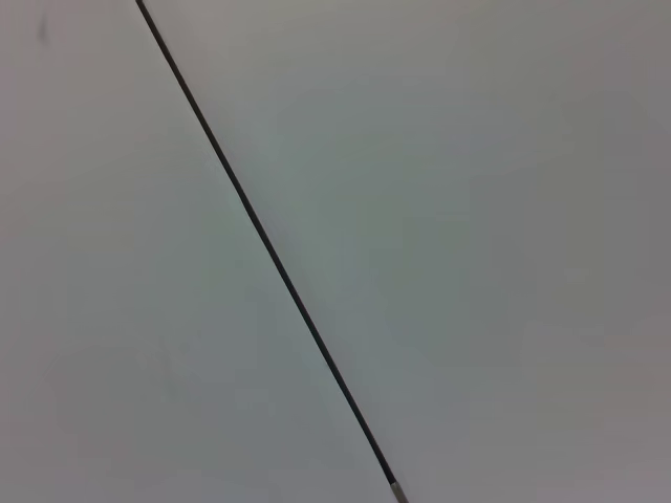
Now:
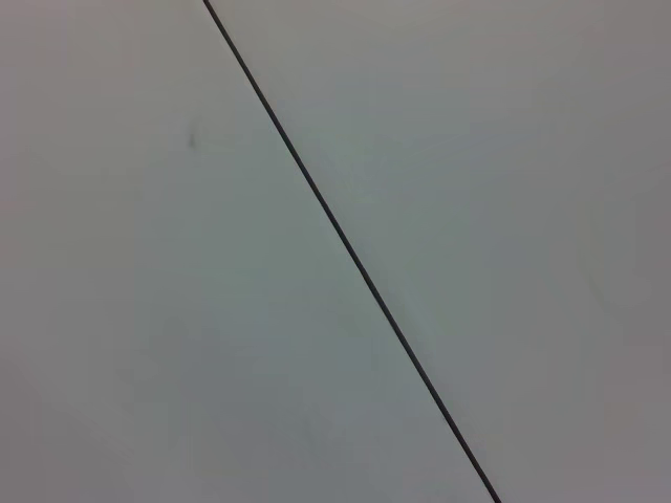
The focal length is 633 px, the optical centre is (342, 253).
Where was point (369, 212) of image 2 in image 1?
[254, 131]
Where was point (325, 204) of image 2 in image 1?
[203, 119]
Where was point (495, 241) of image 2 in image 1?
[391, 174]
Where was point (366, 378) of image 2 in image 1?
[240, 317]
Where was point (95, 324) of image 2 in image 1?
out of view
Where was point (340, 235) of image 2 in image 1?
[219, 155]
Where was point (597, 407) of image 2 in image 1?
[486, 352]
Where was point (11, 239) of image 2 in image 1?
out of view
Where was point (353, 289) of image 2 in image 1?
[231, 217]
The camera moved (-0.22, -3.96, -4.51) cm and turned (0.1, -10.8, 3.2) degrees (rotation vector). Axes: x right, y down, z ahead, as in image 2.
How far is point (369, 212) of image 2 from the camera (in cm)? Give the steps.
Match in image 1: (254, 131)
Lens distortion: small
Corrected for the turn = (254, 131) rotated by (-0.1, 10.8, -3.2) degrees = (367, 135)
Shift in y = 135 - 212 = -77 px
Pixels from centre = 135 - 253 = -118 px
Depth = (focal length * move down - pixels from centre * move ahead) / shift = (633 * (-3.96) - (-118) * (-4.51)) / (-77) = (-2506.68 - 532.18) / (-77) = -3038.86 / (-77) = 39.5 cm
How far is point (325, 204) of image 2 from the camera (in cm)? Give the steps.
Match in image 1: (203, 119)
Lens distortion: small
Corrected for the turn = (203, 119) rotated by (-0.1, 10.8, -3.2) degrees = (317, 128)
Shift in y = 128 - 204 = -76 px
Pixels from centre = 128 - 253 = -125 px
Depth = (focal length * move down - pixels from centre * move ahead) / shift = (633 * (-3.96) - (-125) * (-4.51)) / (-76) = (-2506.68 - 563.75) / (-76) = -3070.43 / (-76) = 40.4 cm
